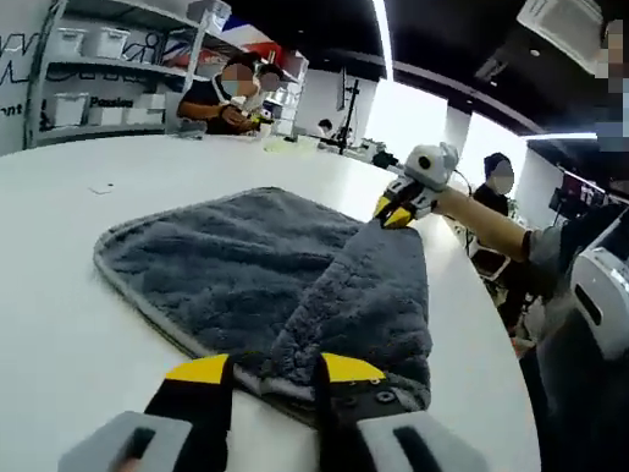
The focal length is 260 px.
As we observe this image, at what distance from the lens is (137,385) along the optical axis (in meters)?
0.094

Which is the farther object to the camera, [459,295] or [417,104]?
[417,104]

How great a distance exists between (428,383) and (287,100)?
5.981m

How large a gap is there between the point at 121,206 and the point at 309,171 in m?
0.644

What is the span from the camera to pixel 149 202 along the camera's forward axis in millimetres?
296

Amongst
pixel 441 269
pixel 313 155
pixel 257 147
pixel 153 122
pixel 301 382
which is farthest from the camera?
pixel 153 122

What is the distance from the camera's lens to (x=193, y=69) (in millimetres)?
2067

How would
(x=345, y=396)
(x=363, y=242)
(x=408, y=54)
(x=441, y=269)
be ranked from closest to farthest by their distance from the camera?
(x=345, y=396)
(x=363, y=242)
(x=441, y=269)
(x=408, y=54)

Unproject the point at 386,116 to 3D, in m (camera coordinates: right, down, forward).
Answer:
(1.978, -3.137, 6.157)

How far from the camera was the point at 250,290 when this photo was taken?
0.168 m

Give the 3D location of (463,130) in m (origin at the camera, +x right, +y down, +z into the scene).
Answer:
(4.079, -2.800, 5.668)

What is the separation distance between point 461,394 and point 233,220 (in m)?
0.264

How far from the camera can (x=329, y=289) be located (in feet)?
0.571

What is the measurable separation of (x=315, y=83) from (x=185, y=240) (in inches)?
282.44

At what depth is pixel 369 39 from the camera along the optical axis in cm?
389.9

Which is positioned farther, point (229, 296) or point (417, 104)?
point (417, 104)

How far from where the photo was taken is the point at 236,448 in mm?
86

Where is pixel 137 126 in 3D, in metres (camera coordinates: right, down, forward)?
(-1.587, -1.023, 1.791)

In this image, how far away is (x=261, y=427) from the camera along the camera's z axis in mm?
101

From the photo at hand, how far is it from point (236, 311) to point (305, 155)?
46.81 inches

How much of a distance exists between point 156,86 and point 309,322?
11.549 feet

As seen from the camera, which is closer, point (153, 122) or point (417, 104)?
point (153, 122)

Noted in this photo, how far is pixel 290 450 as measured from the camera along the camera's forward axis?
0.093 m
